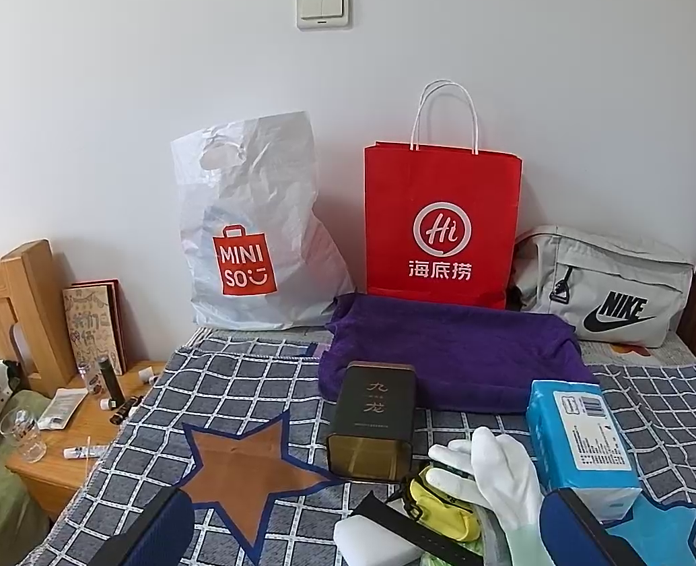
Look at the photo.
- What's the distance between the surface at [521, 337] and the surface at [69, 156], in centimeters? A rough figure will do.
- 95 cm or so.
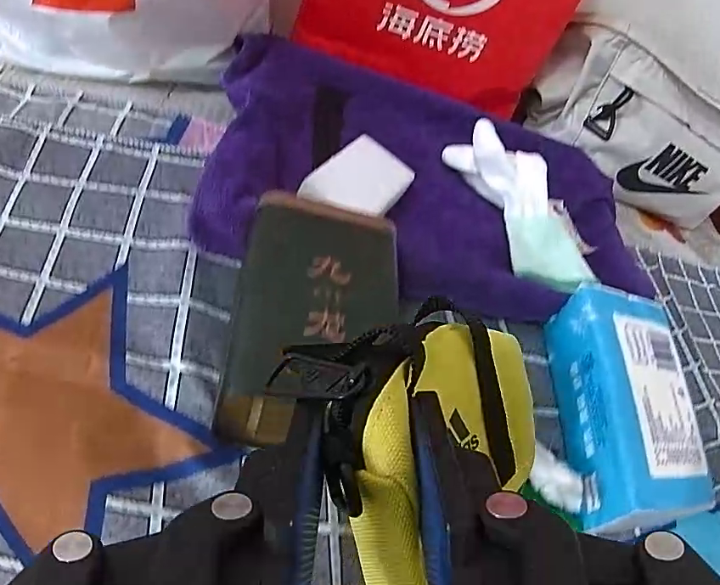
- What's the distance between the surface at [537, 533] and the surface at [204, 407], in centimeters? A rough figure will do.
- 21 cm or so.
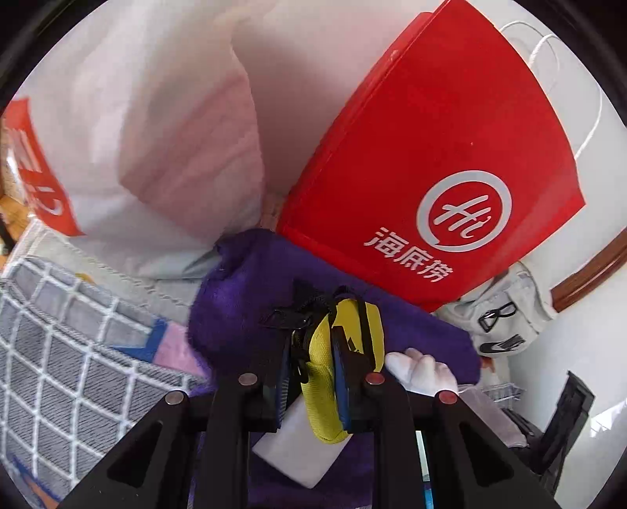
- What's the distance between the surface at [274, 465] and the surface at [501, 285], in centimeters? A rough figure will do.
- 33 cm or so.
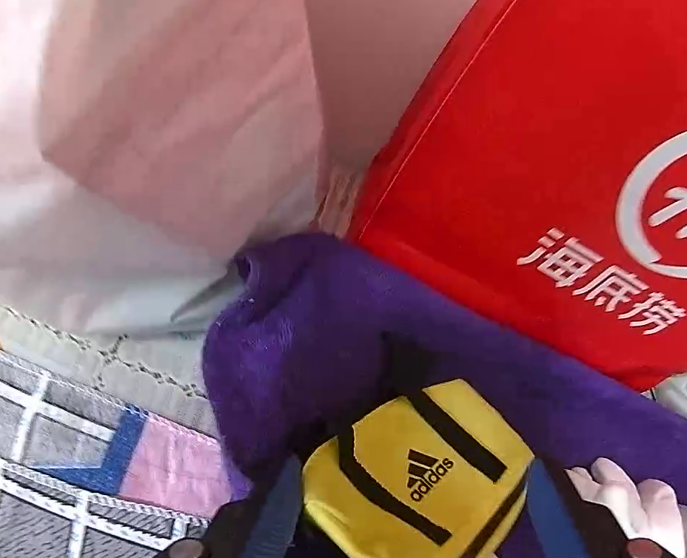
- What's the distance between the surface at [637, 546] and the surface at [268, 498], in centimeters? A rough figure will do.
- 8 cm or so.
